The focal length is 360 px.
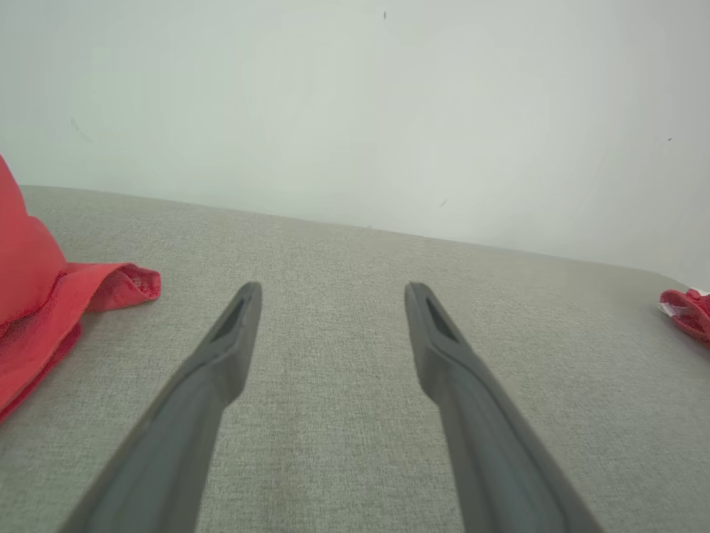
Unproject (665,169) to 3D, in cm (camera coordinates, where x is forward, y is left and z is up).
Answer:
(67.6, -56.5, 17.7)

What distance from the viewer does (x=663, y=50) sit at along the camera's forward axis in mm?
553

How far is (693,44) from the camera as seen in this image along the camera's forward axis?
554 millimetres

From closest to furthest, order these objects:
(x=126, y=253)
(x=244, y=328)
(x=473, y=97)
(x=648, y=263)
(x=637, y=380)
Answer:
(x=244, y=328) → (x=126, y=253) → (x=637, y=380) → (x=473, y=97) → (x=648, y=263)

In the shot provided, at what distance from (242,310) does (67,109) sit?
0.544m

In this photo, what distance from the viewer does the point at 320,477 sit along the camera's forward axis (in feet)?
0.566

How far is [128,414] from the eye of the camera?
169 millimetres

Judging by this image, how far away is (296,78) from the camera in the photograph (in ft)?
1.563

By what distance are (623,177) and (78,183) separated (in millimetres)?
906

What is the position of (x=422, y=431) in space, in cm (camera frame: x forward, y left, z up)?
(20.7, -3.7, -9.2)

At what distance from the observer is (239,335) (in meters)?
0.082

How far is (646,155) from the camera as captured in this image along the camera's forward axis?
65.2cm

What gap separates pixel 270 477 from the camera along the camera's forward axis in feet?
0.545

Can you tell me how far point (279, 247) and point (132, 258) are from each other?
0.123 m

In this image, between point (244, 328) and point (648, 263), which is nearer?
point (244, 328)

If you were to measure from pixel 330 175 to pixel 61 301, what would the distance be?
0.427 m

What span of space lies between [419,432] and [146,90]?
0.512 metres

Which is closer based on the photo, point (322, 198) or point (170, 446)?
point (170, 446)

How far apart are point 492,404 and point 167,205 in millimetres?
393

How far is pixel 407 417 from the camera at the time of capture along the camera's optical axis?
21.1cm

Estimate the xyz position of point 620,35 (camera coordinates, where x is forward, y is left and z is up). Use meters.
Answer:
(0.529, -0.389, 0.338)

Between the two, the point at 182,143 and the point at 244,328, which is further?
the point at 182,143

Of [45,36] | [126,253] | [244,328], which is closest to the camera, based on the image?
[244,328]
